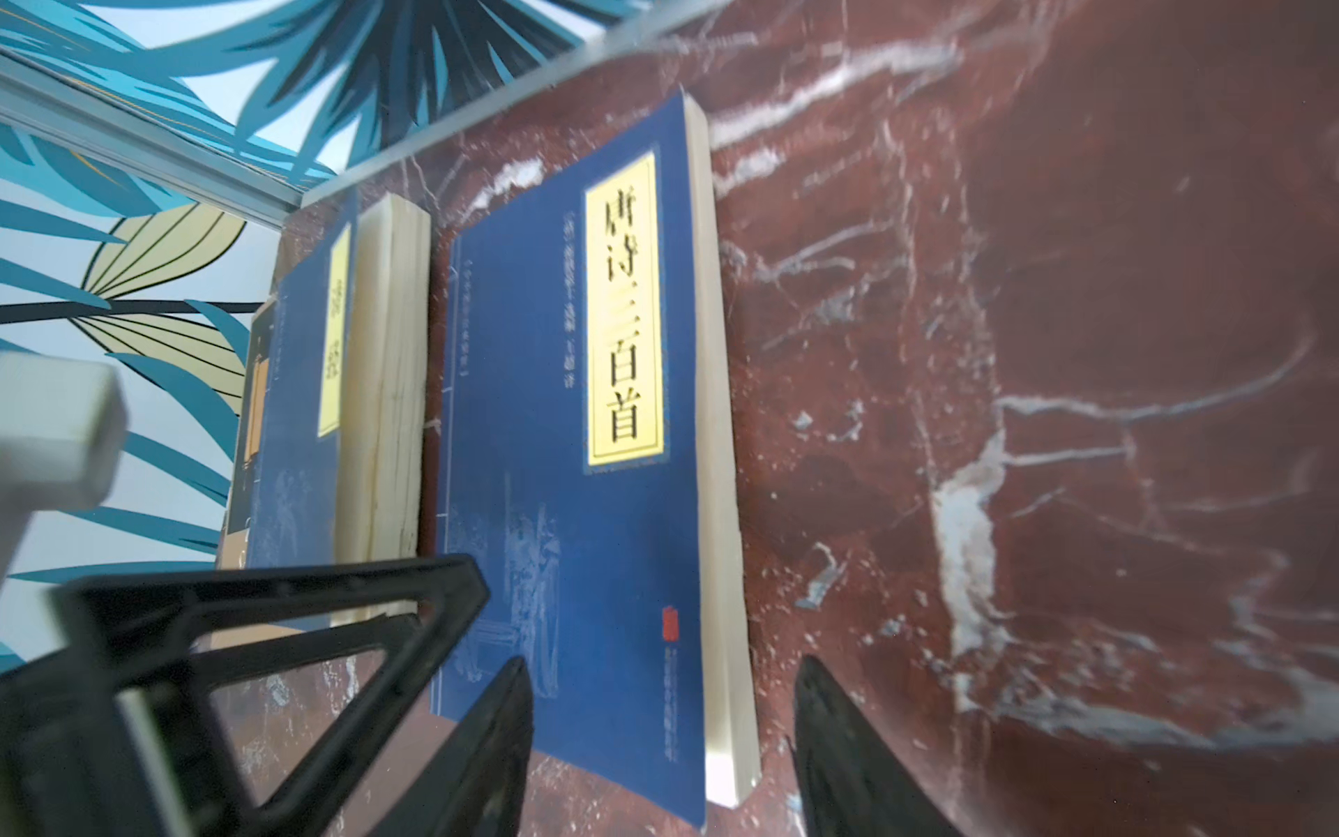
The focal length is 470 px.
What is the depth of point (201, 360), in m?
0.39
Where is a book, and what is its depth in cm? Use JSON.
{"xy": [588, 443], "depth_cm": 15.3}
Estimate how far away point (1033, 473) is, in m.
0.10
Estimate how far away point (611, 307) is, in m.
0.16
